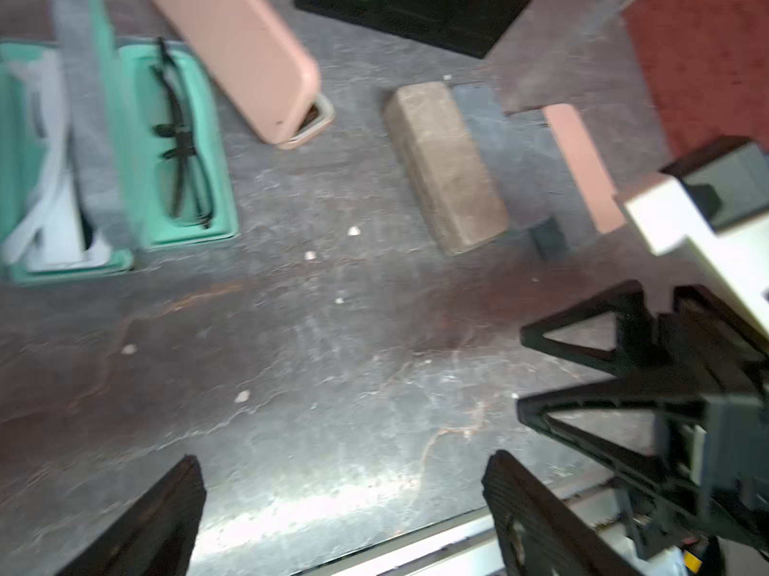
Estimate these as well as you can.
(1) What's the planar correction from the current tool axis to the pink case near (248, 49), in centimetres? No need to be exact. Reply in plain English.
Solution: It needs 7 cm left and 13 cm up.
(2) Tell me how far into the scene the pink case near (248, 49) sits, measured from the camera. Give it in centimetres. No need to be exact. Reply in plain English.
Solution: It's about 23 cm away.
